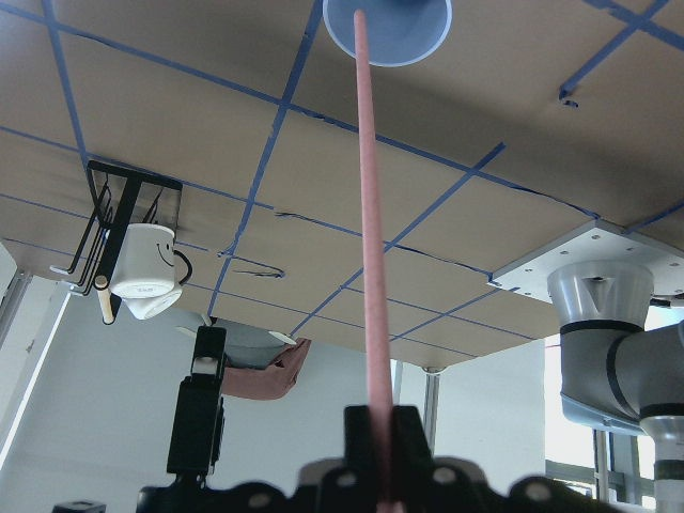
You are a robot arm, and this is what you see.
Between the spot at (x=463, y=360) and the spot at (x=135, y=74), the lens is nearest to the spot at (x=135, y=74).
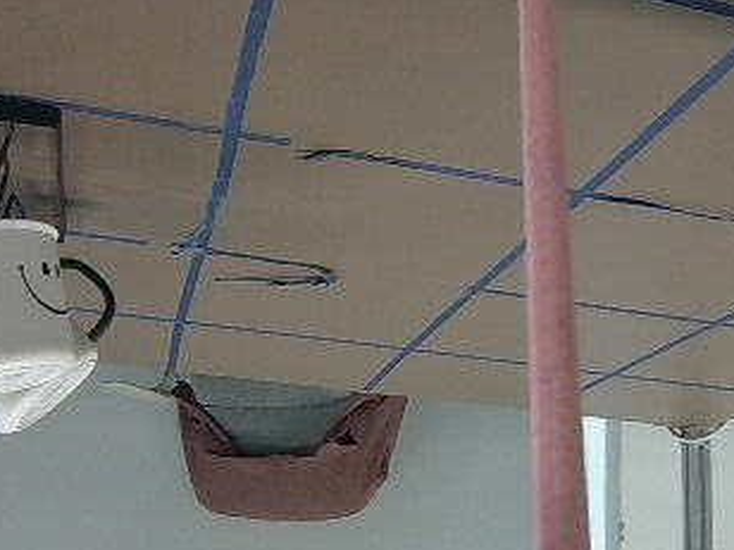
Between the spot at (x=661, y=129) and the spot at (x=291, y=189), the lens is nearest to the spot at (x=661, y=129).
